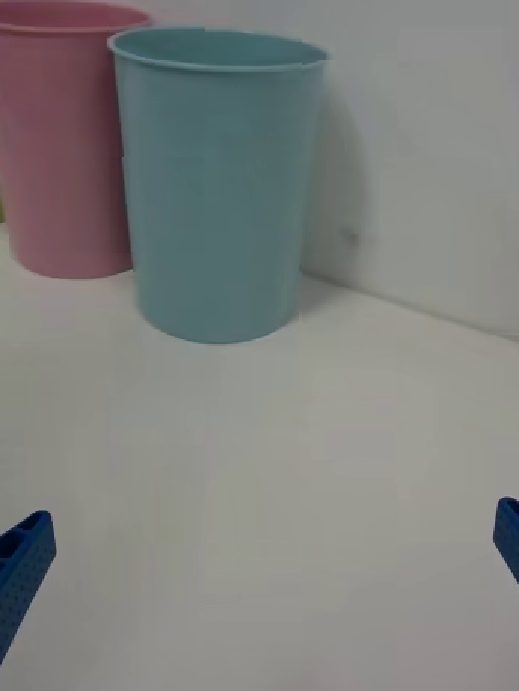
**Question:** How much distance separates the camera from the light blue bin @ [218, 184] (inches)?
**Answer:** approximately 16.8in

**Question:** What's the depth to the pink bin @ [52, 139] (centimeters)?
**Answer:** approximately 49.4cm

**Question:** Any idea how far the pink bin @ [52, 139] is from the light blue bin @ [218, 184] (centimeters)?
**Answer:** approximately 16.7cm

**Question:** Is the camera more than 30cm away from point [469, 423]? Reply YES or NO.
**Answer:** YES

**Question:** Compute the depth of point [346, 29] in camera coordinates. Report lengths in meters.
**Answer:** approximately 0.478m

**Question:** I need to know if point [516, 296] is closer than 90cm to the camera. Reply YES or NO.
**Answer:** YES

